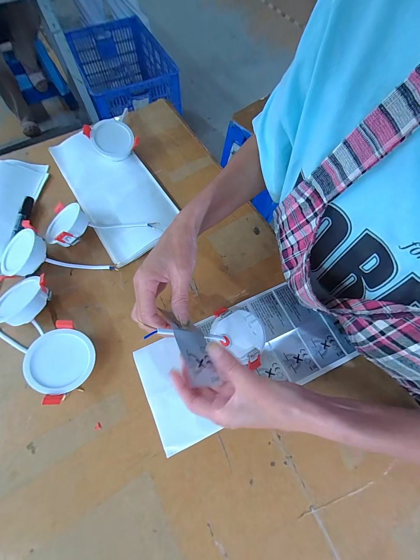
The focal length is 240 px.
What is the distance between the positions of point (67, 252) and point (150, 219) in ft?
0.466

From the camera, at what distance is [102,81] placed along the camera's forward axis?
5.693 feet

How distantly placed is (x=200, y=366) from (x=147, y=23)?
2.368m

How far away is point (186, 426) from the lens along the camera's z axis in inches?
11.11

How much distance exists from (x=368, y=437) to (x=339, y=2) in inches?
12.80

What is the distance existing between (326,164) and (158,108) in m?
0.471

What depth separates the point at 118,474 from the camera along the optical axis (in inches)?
10.48

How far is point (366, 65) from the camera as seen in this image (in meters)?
0.150

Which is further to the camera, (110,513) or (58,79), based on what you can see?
(58,79)

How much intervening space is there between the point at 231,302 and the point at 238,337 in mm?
64

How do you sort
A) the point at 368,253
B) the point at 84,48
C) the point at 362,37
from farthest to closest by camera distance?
the point at 84,48
the point at 368,253
the point at 362,37

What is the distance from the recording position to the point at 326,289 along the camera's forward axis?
0.793 ft

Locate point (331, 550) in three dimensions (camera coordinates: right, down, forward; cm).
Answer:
(12.4, 27.6, 24.5)

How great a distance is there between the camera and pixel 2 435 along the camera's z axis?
0.281 metres

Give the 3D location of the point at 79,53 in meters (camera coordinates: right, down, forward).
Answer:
(-0.873, -1.518, 1.605)

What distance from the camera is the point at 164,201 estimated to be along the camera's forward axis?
405mm

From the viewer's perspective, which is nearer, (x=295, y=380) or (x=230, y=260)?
(x=295, y=380)

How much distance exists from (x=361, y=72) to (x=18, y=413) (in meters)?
0.462

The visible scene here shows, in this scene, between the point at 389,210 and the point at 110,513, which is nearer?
the point at 389,210

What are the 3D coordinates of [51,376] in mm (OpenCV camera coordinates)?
(-183, 112, 277)

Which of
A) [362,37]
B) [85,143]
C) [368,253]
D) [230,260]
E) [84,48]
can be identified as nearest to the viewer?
[362,37]

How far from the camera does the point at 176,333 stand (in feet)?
0.790

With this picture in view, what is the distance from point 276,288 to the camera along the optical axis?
0.351 meters
